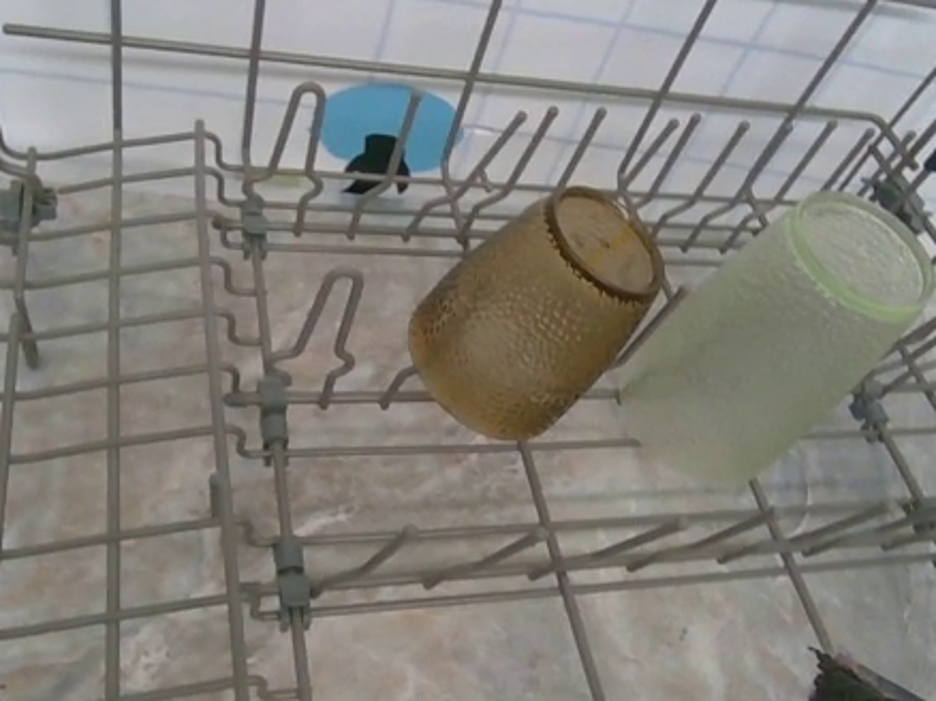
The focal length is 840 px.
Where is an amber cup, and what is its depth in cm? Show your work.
Position in the image: (535, 315)
Endpoints: (443, 406), (633, 215)
Size in the image = sqrt((633 - 443)^2 + (406 - 215)^2) = 269 px
True size: about 9.5 cm
Distance from the camera = focal length * true size / size in the image = 840 * 9.5 / 269 = 29.7 cm
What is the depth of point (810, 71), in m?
0.48
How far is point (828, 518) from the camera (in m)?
0.43
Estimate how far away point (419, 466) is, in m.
0.39
